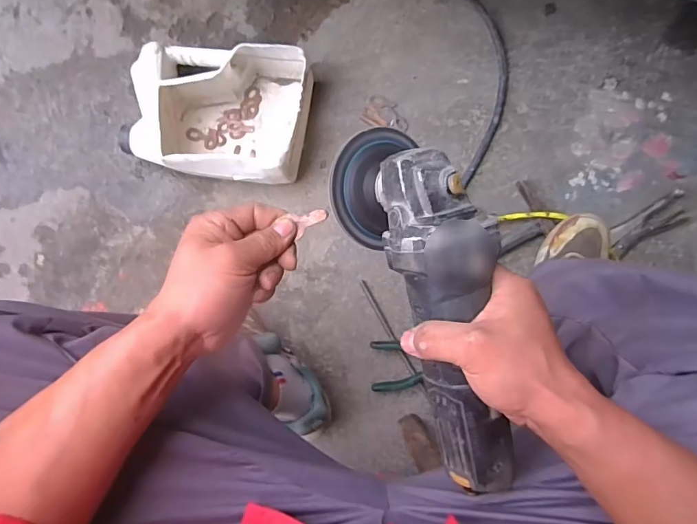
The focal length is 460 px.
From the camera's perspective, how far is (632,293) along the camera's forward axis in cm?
49.7

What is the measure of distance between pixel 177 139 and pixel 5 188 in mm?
305

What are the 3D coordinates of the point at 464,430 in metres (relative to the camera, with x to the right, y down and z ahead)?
(0.084, 0.122, 0.332)

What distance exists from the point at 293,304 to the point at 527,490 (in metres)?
0.480

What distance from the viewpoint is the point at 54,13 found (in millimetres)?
818

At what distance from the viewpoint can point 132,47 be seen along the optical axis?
2.695 ft

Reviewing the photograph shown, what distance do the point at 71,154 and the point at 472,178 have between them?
692mm

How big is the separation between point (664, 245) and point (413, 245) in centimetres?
65.7

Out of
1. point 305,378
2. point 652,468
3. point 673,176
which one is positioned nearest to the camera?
point 652,468

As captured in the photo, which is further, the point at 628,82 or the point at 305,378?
the point at 628,82

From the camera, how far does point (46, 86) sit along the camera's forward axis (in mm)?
810

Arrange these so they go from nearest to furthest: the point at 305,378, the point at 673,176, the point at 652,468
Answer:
the point at 652,468 → the point at 305,378 → the point at 673,176

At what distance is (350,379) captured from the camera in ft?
2.499

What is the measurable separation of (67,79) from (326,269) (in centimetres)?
56.1

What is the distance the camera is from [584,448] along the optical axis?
276 mm

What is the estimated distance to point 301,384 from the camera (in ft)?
2.185

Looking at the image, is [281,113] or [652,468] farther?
[281,113]

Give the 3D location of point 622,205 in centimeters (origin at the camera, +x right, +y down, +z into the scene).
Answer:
(44.9, -9.2, 75.6)

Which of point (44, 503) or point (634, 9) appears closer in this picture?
point (44, 503)

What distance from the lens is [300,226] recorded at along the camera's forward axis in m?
0.363

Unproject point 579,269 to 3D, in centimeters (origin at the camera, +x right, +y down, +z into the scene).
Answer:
(27.7, 1.0, 55.0)

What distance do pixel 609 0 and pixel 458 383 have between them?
80.1cm

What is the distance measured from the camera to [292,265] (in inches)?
14.05
